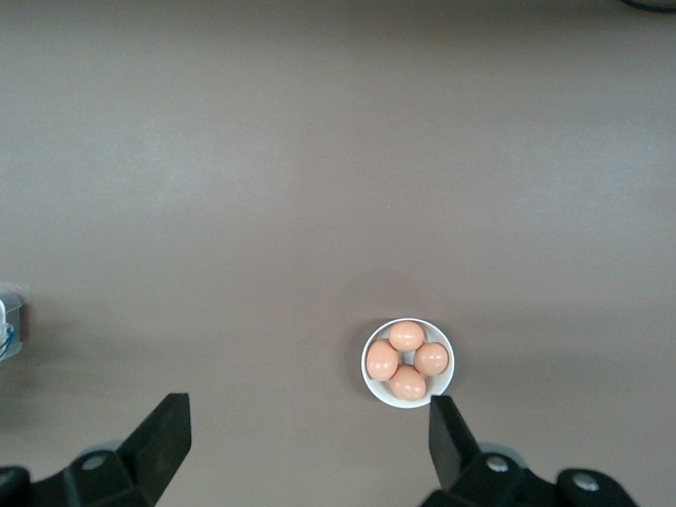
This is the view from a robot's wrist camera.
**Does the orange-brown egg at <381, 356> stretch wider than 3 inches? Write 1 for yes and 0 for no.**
0

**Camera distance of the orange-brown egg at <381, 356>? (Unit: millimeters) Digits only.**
522

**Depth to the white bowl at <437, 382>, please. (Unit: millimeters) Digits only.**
531

